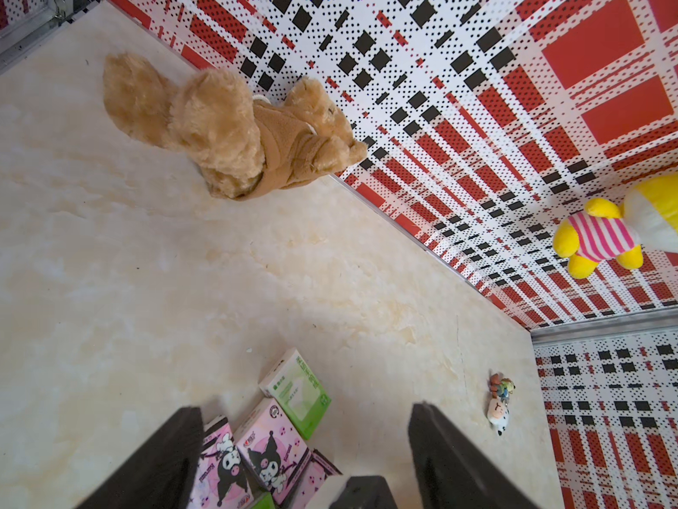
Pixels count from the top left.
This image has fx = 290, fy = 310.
Query: In tool terms, how much left/right and up/down until the tool tip points at the pink pack @ (273, 448)?
Result: 3.0 centimetres left, then 19.9 centimetres down.
Query: Looking at the image, how far left or right of the fingertips is the brown plush bear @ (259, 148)?
Result: 4.4 centimetres left.
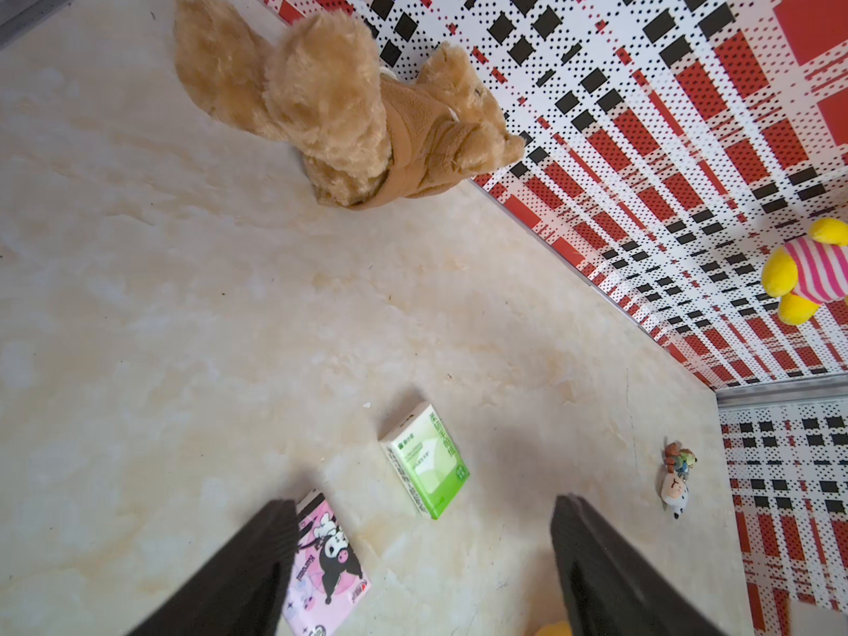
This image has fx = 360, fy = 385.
Query: In tool terms, how much left/right and up/down until the tool tip points at the brown plush bear?
Result: 2.6 centimetres left, then 7.6 centimetres up.
